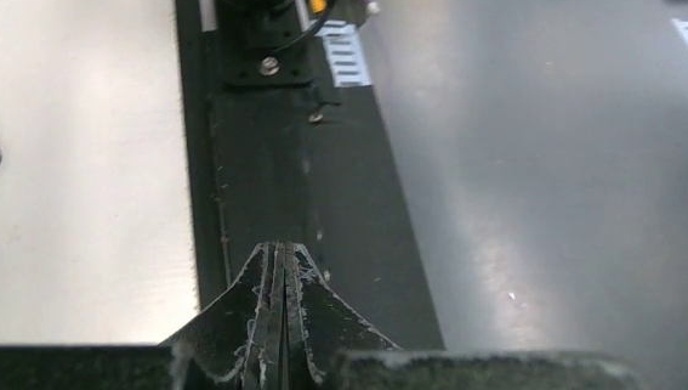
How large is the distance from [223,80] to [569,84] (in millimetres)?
302

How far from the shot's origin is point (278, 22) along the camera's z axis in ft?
1.386

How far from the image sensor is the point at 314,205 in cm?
36.2

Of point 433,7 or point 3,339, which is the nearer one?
point 3,339

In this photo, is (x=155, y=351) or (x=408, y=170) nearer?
(x=155, y=351)

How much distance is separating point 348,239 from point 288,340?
272mm

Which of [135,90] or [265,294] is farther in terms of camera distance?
[135,90]

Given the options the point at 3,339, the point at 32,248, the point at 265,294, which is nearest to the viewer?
the point at 265,294

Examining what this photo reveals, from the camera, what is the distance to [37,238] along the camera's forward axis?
30.3 cm

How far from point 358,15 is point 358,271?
233 mm

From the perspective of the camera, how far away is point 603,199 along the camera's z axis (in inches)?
16.86

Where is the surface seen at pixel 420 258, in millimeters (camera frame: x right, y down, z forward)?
(50, 43, 363)

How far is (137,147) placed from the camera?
0.349 meters

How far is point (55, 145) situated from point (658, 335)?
0.432 metres

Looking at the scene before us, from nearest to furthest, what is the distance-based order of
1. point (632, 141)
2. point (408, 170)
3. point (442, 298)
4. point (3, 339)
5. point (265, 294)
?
1. point (265, 294)
2. point (3, 339)
3. point (442, 298)
4. point (408, 170)
5. point (632, 141)

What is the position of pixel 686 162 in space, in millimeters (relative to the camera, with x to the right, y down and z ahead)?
(285, -28, 468)

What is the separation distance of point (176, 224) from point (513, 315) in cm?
23.0

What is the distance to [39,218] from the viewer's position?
309 mm

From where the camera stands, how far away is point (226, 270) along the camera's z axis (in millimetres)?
325

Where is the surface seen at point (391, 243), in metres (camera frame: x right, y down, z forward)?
(0.031, 0.033, 0.363)

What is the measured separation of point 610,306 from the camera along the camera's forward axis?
15.15 inches

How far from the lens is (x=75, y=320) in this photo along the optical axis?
28.8 centimetres

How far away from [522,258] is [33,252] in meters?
0.323
